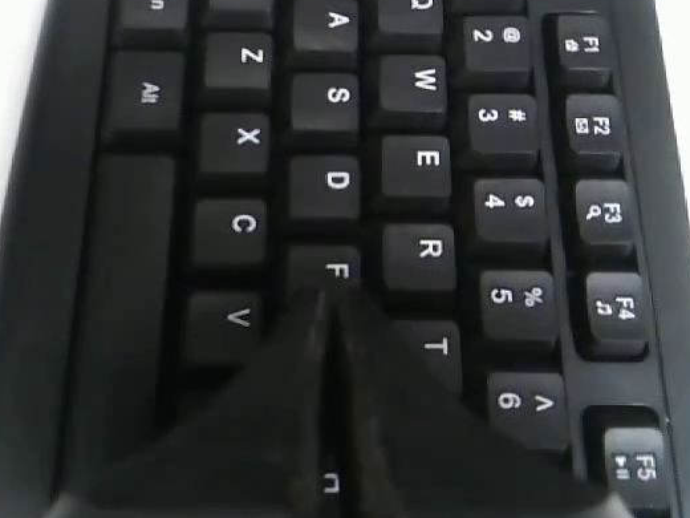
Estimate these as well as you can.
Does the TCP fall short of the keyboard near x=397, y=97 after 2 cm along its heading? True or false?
True

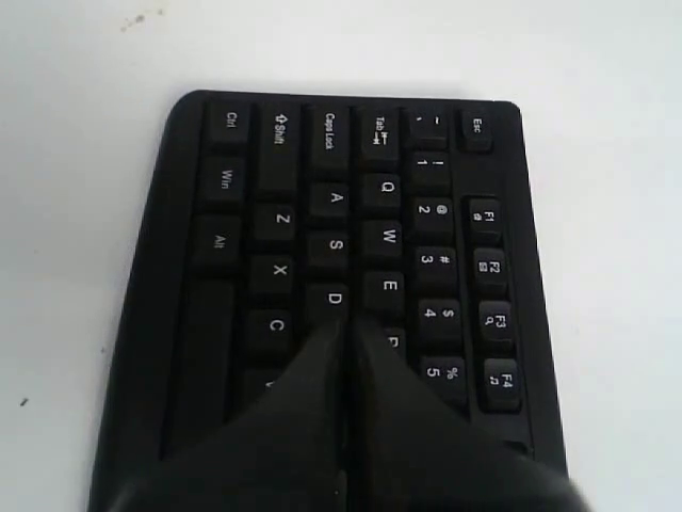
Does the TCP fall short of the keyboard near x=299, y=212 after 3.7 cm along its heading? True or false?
True

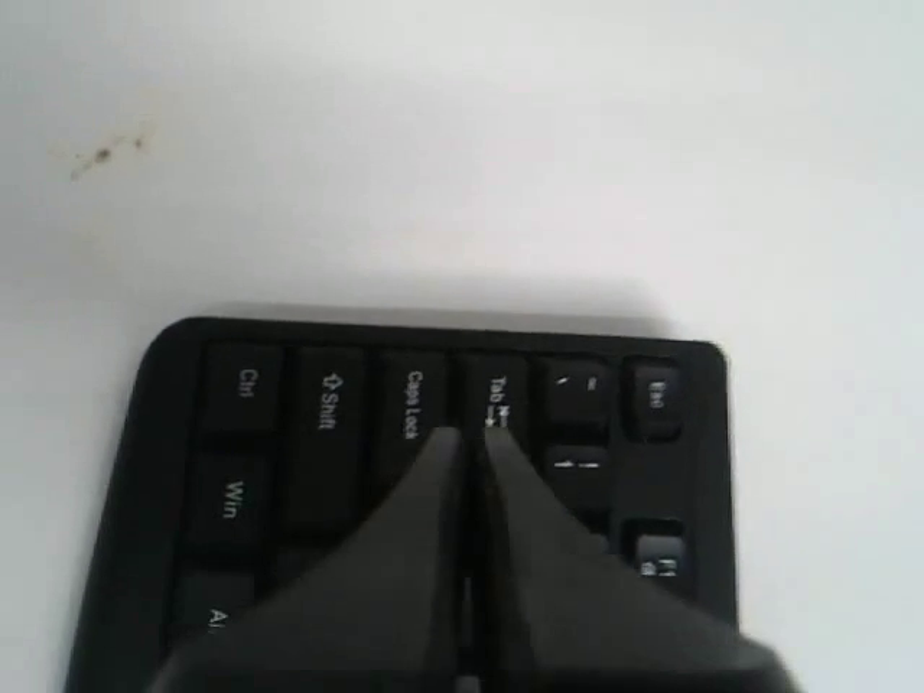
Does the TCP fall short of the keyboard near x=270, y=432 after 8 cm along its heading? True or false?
False

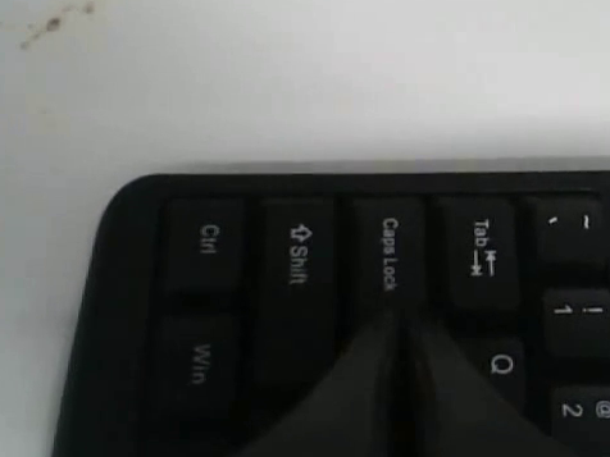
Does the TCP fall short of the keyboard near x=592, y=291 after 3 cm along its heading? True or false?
False

